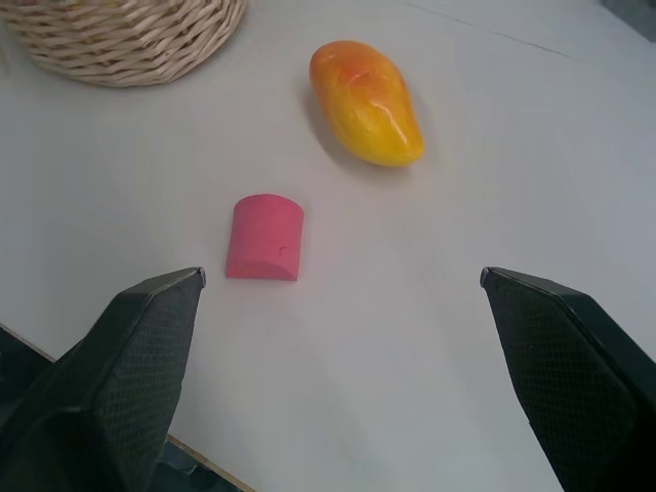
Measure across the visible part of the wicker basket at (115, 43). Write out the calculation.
Physical size ≈ 13.9 cm
Edges: (24, 43), (221, 43)
Apparent size = 221 - 24 = 197 px
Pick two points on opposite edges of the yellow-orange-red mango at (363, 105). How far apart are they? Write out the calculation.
Physical size ≈ 5.5 cm
Edges: (328, 120), (407, 88)
Apparent size = √((407 - 328)² + (120 - 88)²) = 85 px
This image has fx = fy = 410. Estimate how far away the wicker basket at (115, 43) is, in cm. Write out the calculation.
Depth = focal length × physical size / apparent size = 410 × 13.9 / 197 = 28.9 cm
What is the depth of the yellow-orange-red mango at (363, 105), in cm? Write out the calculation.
Depth = focal length × physical size / apparent size = 410 × 5.5 / 85 = 26.5 cm
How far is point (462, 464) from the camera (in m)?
0.196
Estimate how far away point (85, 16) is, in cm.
25.9
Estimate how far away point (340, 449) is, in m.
0.207
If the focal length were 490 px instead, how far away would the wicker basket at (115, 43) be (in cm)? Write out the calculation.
Depth = focal length × physical size / apparent size = 490 × 13.9 / 197 = 34.6 cm
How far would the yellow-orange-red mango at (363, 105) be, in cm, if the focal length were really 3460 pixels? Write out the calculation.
Depth = focal length × physical size / apparent size = 3460 × 5.5 / 85 = 223.9 cm
